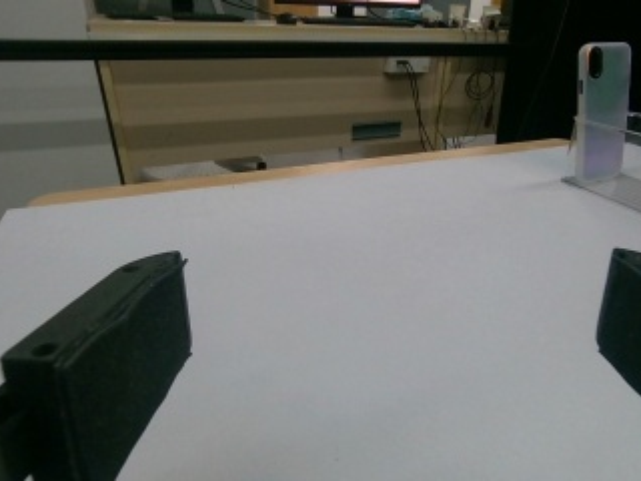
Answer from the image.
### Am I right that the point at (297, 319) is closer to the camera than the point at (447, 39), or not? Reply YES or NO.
YES

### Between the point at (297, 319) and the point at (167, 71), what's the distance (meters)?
1.30 m

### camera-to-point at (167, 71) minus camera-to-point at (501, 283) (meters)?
1.05 m

